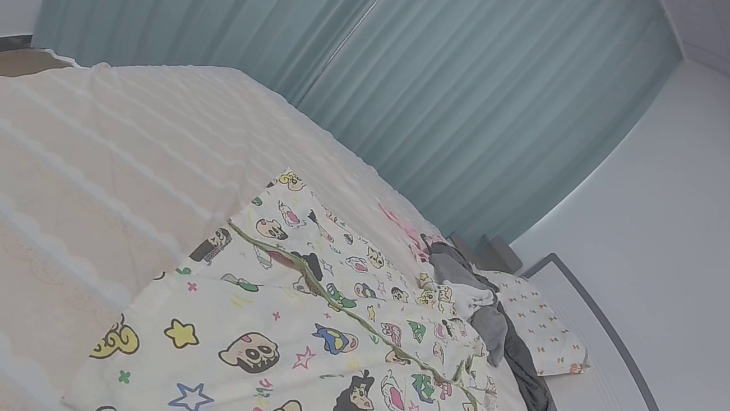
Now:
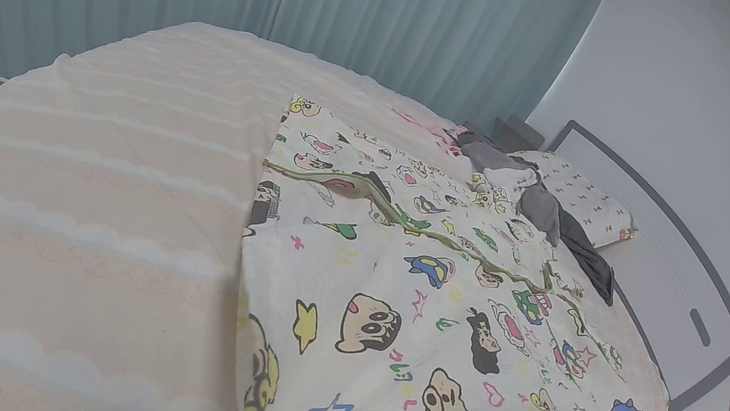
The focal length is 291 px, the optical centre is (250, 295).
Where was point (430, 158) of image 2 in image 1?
[391, 254]
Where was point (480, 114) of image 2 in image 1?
[468, 228]
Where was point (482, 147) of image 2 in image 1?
[448, 260]
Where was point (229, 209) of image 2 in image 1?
[167, 256]
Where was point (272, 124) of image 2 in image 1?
[250, 191]
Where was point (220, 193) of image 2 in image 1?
[166, 241]
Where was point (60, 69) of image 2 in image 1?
[92, 78]
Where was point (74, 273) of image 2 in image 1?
[22, 270]
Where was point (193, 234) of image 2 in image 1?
[126, 270]
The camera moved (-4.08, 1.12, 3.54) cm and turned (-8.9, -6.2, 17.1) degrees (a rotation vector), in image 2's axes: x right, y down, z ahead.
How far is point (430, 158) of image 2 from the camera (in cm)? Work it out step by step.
Same point in image 1: (391, 254)
Lens distortion: too large to triangulate
Depth ≈ 49.1 cm
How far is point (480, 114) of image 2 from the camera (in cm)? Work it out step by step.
Same point in image 1: (468, 228)
Lens distortion: too large to triangulate
Depth ≈ 133.5 cm
